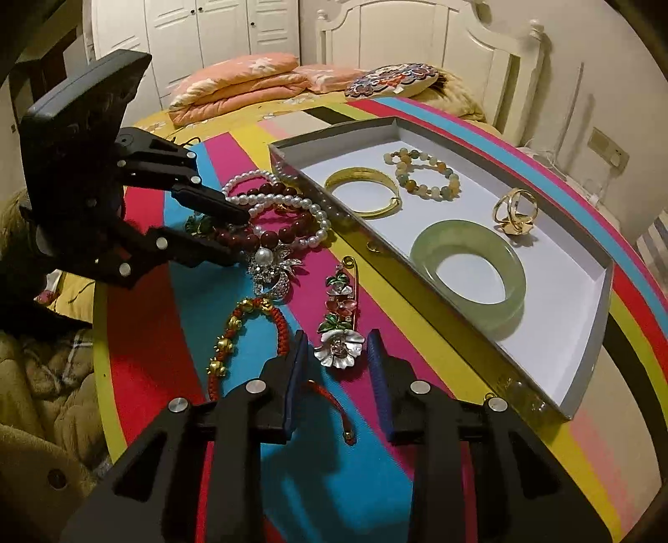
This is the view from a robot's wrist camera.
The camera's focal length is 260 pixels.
(1) Could you estimate how far the bed near column 285, row 106 is from the camera, in m? No need to be exact.
Solution: 0.91
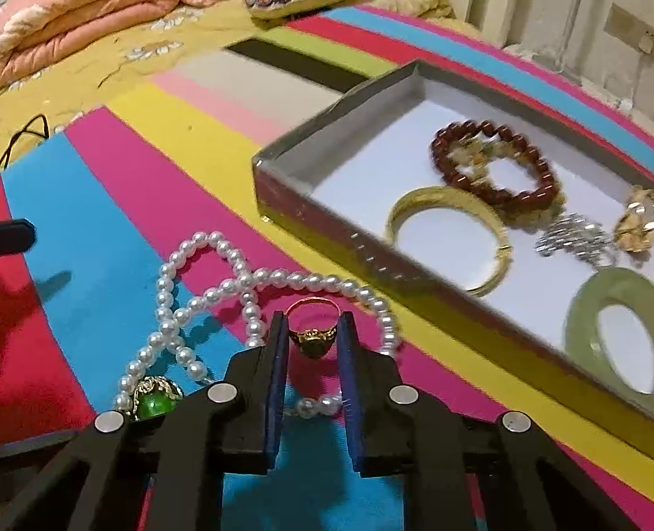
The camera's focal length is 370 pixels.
(2) Could you estimate how far the tray near column 309, row 140 is from the camera, in m? No need to be exact.
Solution: 0.18
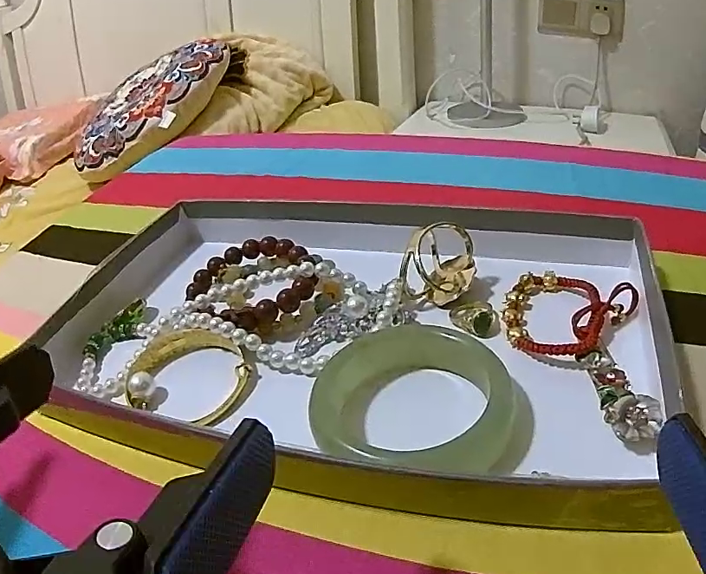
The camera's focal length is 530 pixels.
(3) Could you estimate how far the shallow cardboard box near column 136, row 249 is from the camera, in m? No need to be exact.
Solution: 0.31
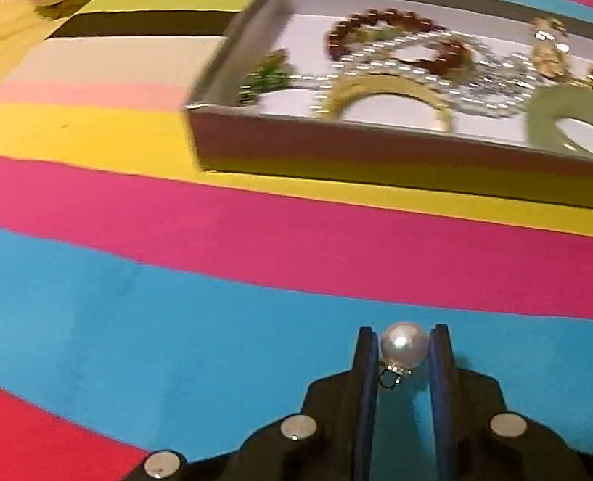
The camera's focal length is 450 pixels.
(4) Could you estimate how far the shallow grey box near column 462, row 173 is from the camera, in m? No need to be exact.
Solution: 0.17
